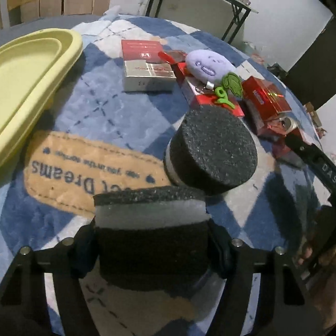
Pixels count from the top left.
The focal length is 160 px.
Q1. Can you measure the green leaf seen at x=232, y=84 to the black-and-white foam block seen at x=150, y=221?
A1. roughly 15.9 cm

Q2. The black-and-white foam block seen at x=150, y=221 — depth?
A2. roughly 8.0 cm

Q3. Which one is less deep in the scene, the point at x=41, y=242 or the point at x=227, y=205?
A3. the point at x=41, y=242

Q4. If I'm looking through this camera, how far away is the green leaf seen at x=232, y=84?
A4. roughly 14.7 cm

Q5. ok so the point at x=271, y=212 and the point at x=131, y=287, which one is further away from the camera in this shot
A5. the point at x=271, y=212

Q6. Compare the depth of the point at x=160, y=58 and the point at x=60, y=245. Which is farther?
A6. the point at x=160, y=58

Q7. How far is the point at x=105, y=104 from me, looking through this camera?
A7. roughly 14.6 cm

